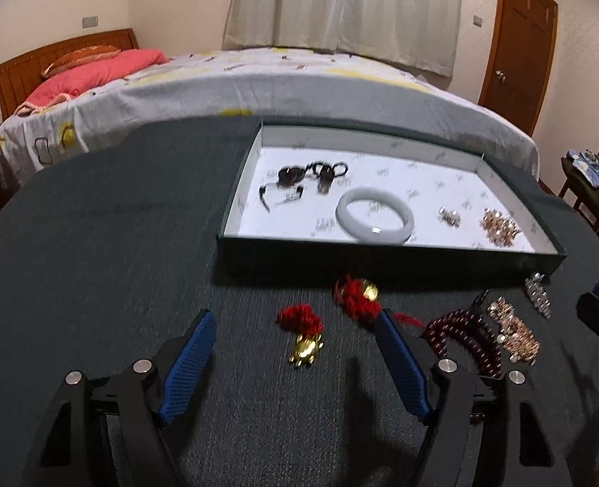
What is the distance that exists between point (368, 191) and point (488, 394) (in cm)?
20.5

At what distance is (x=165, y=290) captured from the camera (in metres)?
0.15

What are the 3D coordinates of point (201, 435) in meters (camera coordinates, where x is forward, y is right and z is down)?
(0.095, -0.047, 0.093)

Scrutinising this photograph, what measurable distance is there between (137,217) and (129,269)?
0.06m

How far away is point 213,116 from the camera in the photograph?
484mm

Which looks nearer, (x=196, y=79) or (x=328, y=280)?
(x=328, y=280)

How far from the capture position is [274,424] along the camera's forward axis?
0.10m

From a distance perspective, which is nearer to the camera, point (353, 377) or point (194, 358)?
point (194, 358)

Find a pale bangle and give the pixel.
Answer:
[375, 214]

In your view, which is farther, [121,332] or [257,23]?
[257,23]

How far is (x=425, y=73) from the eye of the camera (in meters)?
1.49

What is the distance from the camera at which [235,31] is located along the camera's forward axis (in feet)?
4.38

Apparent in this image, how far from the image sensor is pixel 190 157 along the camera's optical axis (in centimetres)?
29.0

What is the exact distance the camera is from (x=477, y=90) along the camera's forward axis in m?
1.51

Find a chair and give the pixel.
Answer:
[574,173]

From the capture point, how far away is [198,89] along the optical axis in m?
0.48

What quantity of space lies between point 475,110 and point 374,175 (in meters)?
0.45

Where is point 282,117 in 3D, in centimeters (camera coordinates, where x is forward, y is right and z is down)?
(47.1, -3.4, -24.7)

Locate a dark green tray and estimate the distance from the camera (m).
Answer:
[380,257], 0.153 m

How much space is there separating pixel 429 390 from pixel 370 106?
0.55 metres
